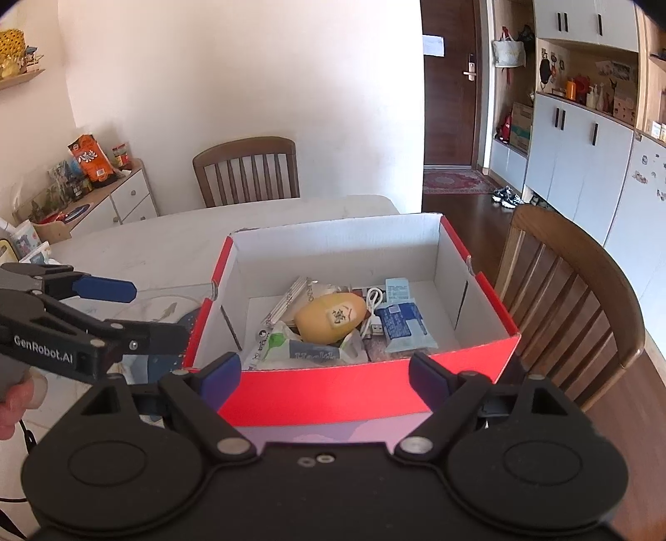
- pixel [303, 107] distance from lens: 112.6 cm
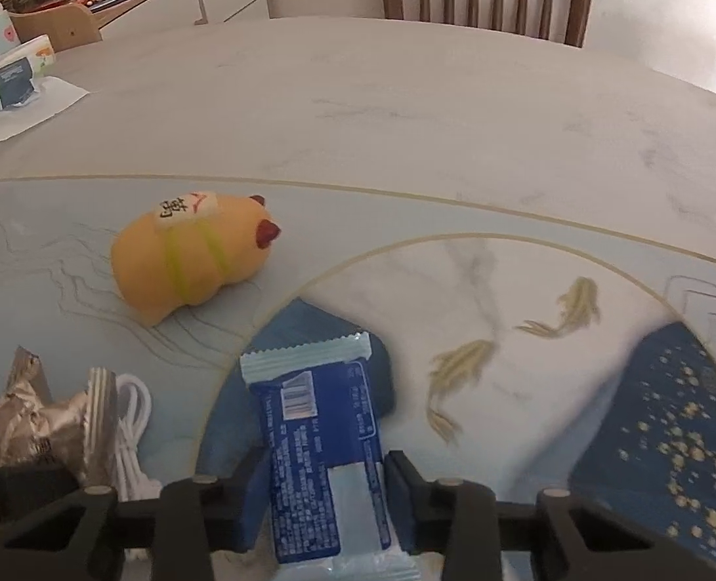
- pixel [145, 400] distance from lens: 18.9 cm
